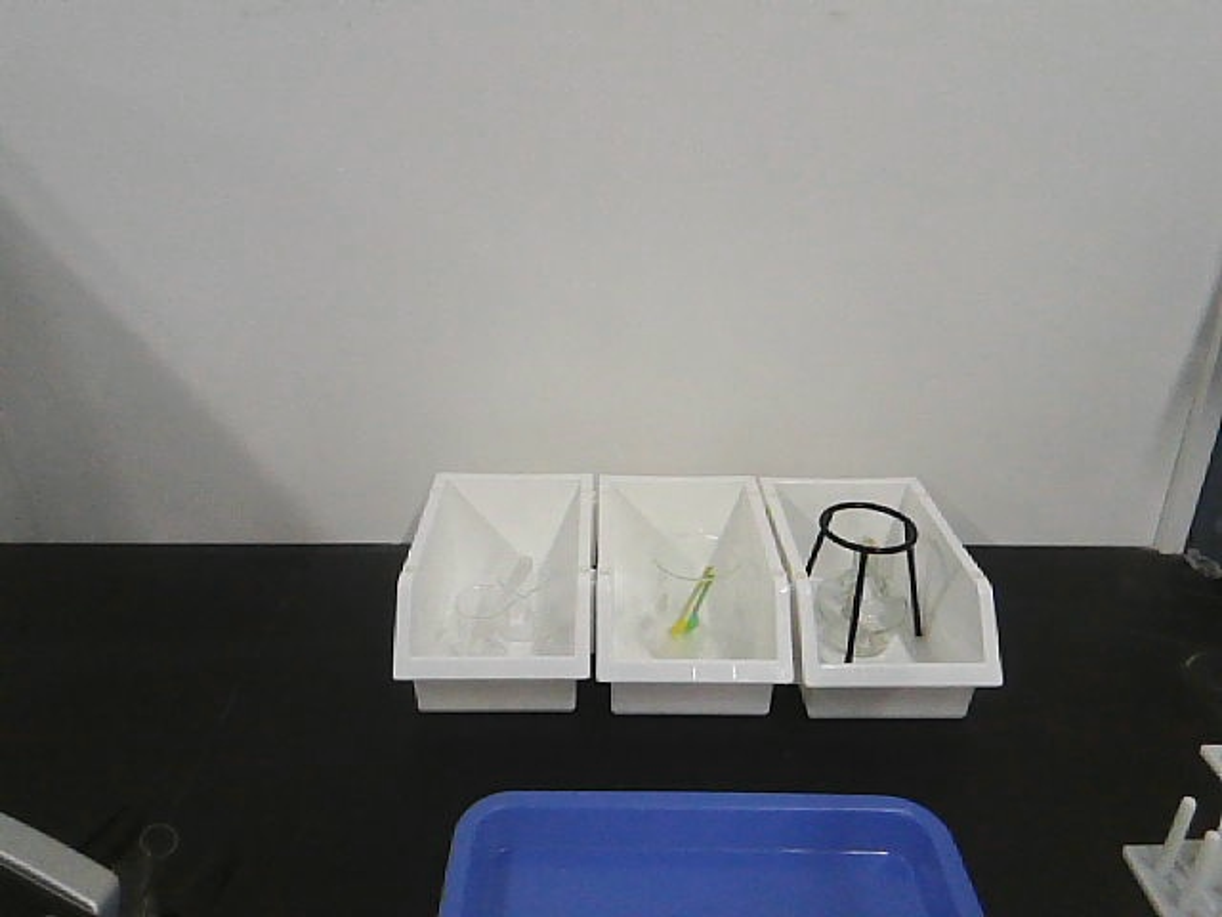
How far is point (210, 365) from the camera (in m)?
0.944
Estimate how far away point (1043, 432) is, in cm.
97.3
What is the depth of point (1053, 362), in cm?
93.9
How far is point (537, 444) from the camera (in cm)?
97.0
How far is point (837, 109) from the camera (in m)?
0.838
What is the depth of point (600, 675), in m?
0.739
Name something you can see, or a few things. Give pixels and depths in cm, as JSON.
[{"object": "black metal tripod stand", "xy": [825, 514], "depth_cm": 90.9}, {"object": "green plastic spatula", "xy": [694, 623], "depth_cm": 84.7}, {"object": "glass alcohol burner", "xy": [837, 564], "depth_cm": 93.9}, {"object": "glass beaker in middle bin", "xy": [692, 570], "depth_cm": 92.9}, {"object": "glassware in left bin", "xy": [512, 618], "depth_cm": 87.9}]
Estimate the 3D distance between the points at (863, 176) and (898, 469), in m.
0.301
